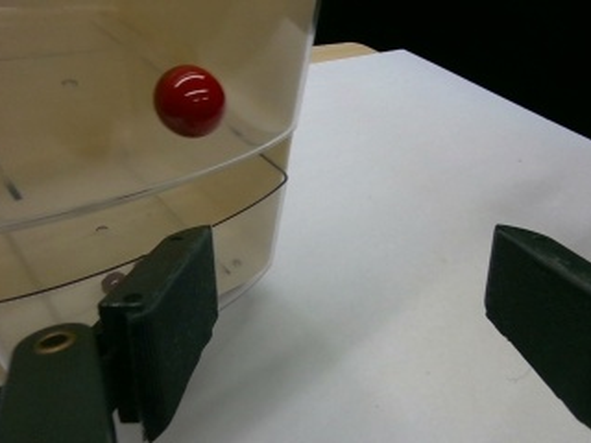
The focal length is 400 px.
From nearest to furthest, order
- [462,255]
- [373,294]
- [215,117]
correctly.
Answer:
1. [215,117]
2. [373,294]
3. [462,255]

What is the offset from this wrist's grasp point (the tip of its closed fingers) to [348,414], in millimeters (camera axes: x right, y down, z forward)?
(8, 83, 73)

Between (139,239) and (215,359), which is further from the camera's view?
(139,239)

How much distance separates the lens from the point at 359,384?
0.648ft

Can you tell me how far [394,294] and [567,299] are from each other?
0.179 metres

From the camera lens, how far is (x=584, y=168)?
0.430 m

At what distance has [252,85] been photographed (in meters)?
0.147

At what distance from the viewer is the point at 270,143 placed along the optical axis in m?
0.152

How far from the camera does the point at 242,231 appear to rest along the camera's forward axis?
0.751ft

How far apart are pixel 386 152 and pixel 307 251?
16.9 cm

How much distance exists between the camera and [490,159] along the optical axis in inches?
16.06

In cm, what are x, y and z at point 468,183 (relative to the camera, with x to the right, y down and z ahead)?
(16.1, -3.5, 36.4)

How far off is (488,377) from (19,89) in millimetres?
240

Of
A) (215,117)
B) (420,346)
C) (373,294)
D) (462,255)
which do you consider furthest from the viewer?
(462,255)

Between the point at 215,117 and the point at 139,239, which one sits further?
the point at 139,239

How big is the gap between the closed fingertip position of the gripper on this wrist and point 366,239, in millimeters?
174

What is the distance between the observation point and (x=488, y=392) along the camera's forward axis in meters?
0.205

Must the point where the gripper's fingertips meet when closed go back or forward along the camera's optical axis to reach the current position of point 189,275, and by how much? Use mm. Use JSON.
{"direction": "back", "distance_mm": 31}

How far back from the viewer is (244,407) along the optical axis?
181 mm

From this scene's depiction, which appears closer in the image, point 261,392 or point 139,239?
point 261,392

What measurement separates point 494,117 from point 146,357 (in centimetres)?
53.8

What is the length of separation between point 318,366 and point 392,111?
0.339 meters

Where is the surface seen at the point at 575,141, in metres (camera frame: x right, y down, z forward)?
(0.356, -0.102, 0.486)

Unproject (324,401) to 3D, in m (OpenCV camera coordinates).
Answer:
(0.014, 0.085, 0.188)

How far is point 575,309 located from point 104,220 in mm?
230

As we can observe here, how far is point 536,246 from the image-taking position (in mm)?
82

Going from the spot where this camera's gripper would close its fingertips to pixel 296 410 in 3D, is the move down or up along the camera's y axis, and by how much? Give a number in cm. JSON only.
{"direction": "down", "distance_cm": 7.9}
